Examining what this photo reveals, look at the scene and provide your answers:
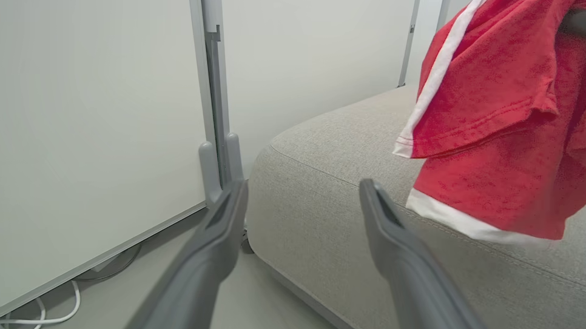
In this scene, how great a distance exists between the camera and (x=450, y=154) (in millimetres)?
237

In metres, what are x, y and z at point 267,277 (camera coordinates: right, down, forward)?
(-0.057, 0.255, 0.666)

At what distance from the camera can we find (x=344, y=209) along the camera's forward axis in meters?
0.388

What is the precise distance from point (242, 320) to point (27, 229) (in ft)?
1.337

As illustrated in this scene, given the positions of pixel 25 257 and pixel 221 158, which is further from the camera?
pixel 221 158

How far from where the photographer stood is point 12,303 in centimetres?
52.2

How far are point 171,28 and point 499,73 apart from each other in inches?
22.53

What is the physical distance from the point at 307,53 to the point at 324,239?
0.642 metres

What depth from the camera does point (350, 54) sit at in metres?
1.054

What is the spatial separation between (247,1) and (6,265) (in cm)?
68.5

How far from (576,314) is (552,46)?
23.8 cm

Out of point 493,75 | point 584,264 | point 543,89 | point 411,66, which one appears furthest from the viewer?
point 411,66

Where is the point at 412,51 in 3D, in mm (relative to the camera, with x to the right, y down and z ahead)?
(560, -533, 1350)

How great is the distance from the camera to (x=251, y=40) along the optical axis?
0.724 meters

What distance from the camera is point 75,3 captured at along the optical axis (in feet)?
1.507

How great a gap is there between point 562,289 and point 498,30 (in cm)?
24.0

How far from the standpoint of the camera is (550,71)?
0.573ft

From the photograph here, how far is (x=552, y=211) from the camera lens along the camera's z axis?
21.5 centimetres

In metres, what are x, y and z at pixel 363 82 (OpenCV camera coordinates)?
(0.285, -0.335, 1.184)

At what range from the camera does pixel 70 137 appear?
51.4cm

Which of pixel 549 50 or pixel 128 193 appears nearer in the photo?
pixel 549 50

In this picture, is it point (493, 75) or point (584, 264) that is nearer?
point (493, 75)

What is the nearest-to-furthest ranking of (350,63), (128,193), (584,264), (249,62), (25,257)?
(584,264), (25,257), (128,193), (249,62), (350,63)
